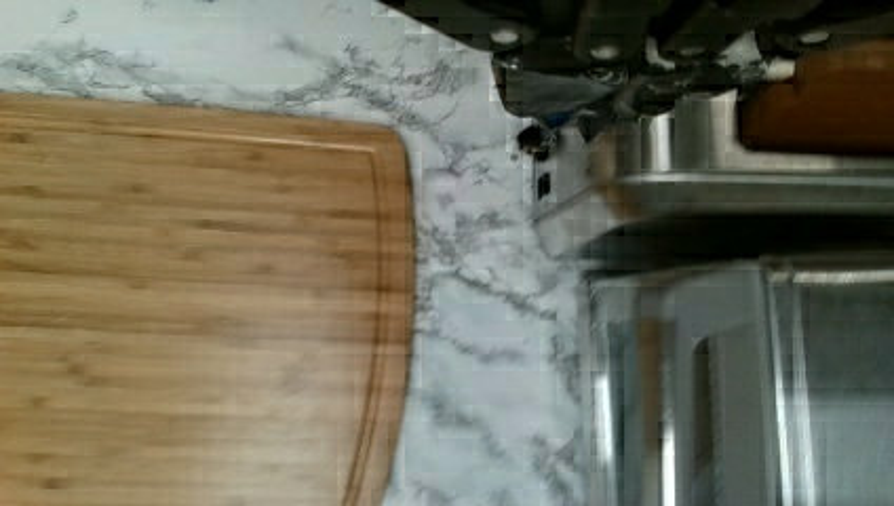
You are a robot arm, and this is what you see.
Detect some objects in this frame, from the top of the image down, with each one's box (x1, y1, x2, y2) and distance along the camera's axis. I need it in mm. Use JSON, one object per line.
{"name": "stainless steel appliance", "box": [533, 93, 894, 255], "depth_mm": 331}
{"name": "wooden cutting board", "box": [0, 95, 413, 506], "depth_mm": 446}
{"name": "stainless steel appliance", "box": [584, 253, 894, 506], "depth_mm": 295}

